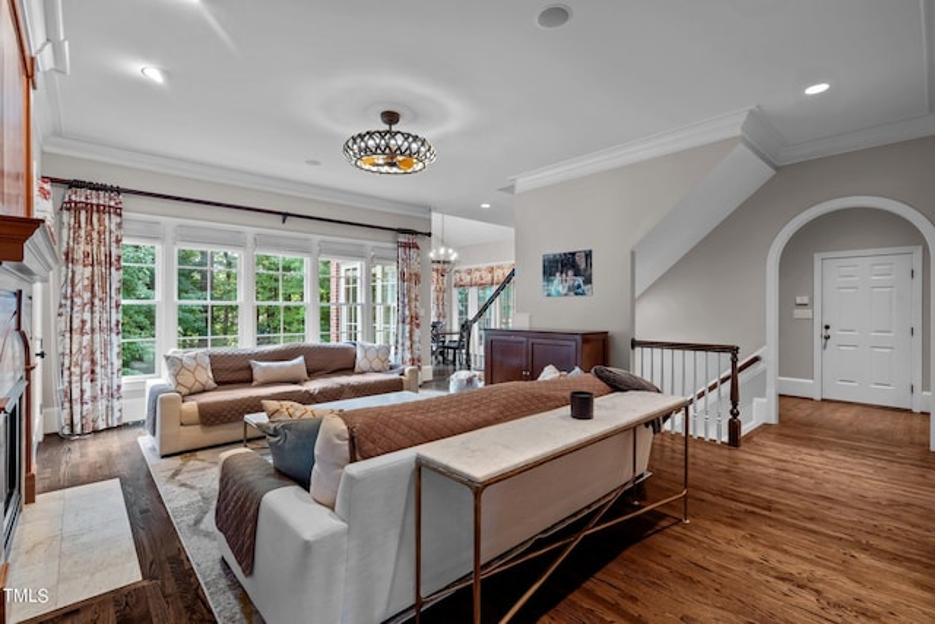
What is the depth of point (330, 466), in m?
1.592
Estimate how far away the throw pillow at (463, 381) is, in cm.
417.2
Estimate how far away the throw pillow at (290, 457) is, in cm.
179.8
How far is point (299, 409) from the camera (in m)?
1.996
